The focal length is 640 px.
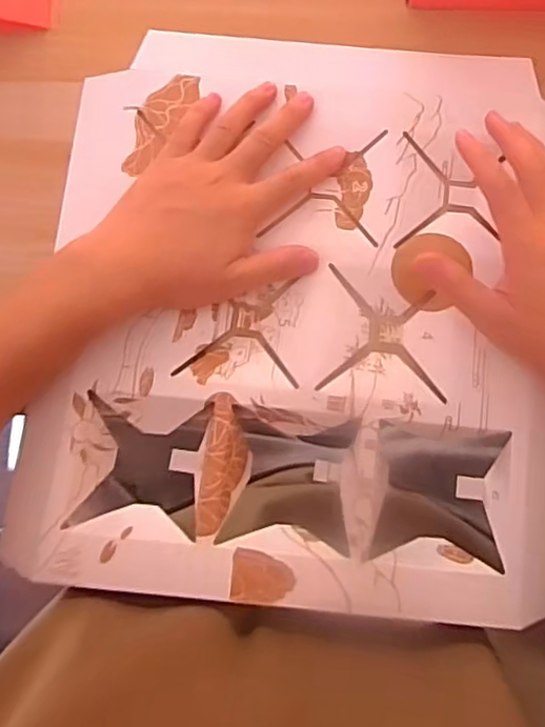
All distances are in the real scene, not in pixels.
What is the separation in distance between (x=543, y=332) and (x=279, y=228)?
195 millimetres

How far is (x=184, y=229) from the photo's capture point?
417 millimetres

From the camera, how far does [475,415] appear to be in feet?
1.392

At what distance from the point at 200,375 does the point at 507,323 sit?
208 millimetres

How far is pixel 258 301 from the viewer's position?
461mm

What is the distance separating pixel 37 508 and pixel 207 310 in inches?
6.44

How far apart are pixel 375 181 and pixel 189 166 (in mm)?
129

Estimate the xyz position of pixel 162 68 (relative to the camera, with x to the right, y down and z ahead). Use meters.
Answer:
(-0.084, -0.224, 0.470)

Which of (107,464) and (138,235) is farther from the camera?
(107,464)

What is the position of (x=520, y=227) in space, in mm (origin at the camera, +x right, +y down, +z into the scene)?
(145, -78, 353)

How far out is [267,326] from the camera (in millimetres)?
457

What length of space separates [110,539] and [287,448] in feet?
0.813

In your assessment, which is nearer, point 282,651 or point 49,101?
point 282,651

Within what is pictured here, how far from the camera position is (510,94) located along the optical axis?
16.21 inches

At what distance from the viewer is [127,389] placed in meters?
0.466

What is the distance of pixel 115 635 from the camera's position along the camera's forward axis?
417 mm

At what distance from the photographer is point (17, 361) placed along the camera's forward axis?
1.410ft

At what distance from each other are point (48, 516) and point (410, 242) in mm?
295

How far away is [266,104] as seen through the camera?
0.447 metres

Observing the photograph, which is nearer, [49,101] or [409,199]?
[409,199]

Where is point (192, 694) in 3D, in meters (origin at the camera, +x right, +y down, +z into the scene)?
(-0.036, 0.159, 0.369)
